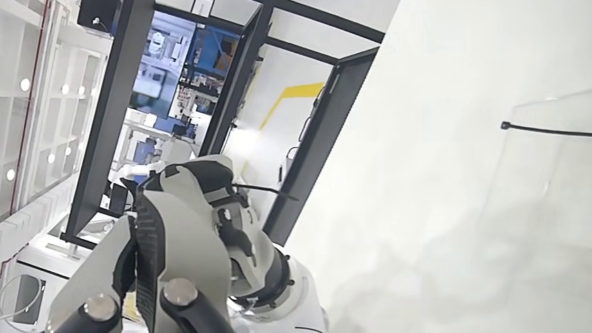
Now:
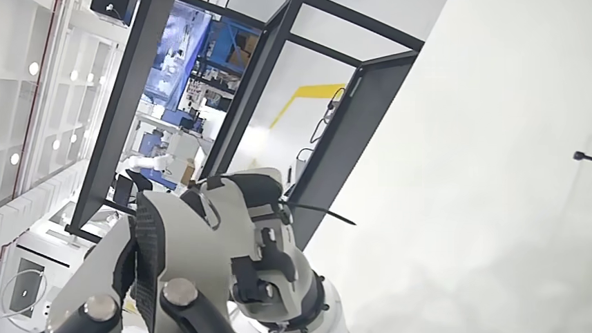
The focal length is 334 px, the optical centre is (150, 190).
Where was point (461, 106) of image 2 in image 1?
[415, 93]
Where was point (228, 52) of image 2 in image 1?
[214, 58]
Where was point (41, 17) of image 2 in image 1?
[29, 34]
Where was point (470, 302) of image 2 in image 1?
[428, 271]
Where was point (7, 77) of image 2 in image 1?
out of view
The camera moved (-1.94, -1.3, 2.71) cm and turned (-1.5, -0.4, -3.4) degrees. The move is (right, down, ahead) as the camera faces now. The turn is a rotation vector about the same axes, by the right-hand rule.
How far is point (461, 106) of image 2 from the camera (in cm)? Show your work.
Same point in image 1: (415, 93)
Lens distortion: too large to triangulate
Estimated depth ≈ 34.9 cm
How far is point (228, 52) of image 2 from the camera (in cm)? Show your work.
Same point in image 1: (214, 58)
Lens distortion: small
Corrected for the turn = (214, 58) rotated by (1.5, 0.4, 3.4) degrees = (225, 52)
Disparity in x = 225 − 228 = -3 px, too small to triangulate
Estimated depth ≈ 366.9 cm
